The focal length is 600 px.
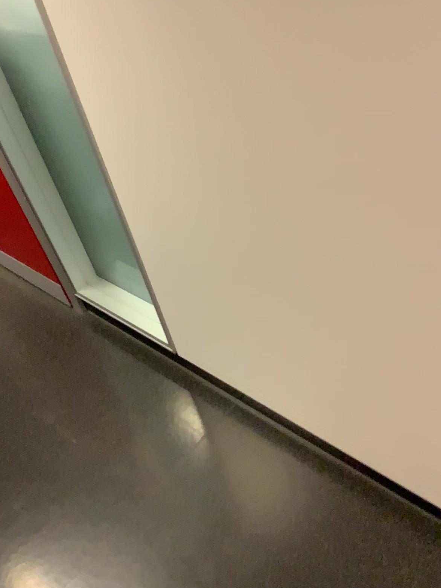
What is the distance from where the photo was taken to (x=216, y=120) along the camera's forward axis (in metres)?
0.88

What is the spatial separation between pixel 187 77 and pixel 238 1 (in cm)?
17

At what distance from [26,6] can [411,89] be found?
0.90 m

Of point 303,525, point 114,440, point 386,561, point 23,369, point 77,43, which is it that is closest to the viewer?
point 77,43

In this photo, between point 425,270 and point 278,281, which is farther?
point 278,281

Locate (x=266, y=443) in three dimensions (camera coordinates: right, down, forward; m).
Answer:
(0.11, 0.36, 1.42)

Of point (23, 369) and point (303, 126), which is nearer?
point (303, 126)

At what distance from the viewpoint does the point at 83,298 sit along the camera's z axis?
75.5 inches

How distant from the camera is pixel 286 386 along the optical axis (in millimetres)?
1264

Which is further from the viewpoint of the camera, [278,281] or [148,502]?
[148,502]

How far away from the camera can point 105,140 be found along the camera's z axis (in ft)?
3.72

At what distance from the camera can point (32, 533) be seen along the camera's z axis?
1.37 m

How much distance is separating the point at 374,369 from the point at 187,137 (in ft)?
1.61

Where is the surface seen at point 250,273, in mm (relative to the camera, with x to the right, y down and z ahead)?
(53, -37, 1085)

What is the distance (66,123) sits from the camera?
55.1 inches

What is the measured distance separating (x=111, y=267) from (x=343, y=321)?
0.90 metres

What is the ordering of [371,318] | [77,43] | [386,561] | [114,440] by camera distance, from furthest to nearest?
[114,440] → [386,561] → [77,43] → [371,318]

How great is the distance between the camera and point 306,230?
90cm

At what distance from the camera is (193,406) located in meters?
1.55

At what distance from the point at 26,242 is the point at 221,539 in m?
1.13

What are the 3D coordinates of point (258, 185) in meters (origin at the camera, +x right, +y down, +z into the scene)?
(0.06, -0.16, 0.91)

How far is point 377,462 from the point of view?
1203 mm

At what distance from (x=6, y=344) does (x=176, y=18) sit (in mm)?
1364
